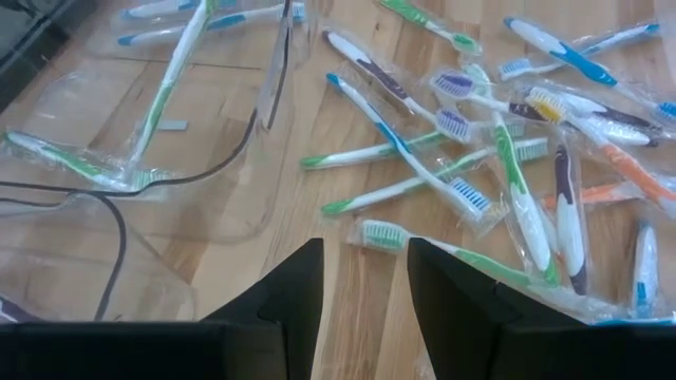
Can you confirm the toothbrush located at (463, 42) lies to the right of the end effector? Yep.
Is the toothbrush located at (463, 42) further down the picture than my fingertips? Nope.
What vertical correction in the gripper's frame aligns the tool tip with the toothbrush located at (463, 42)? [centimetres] 8.0 centimetres up.
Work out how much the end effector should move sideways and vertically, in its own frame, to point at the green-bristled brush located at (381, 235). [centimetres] 1.7 centimetres right, 5.1 centimetres down.
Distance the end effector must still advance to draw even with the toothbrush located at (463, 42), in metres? 0.268 metres.
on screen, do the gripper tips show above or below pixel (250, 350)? Above.
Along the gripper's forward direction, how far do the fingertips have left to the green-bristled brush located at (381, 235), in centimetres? 11.1 centimetres.
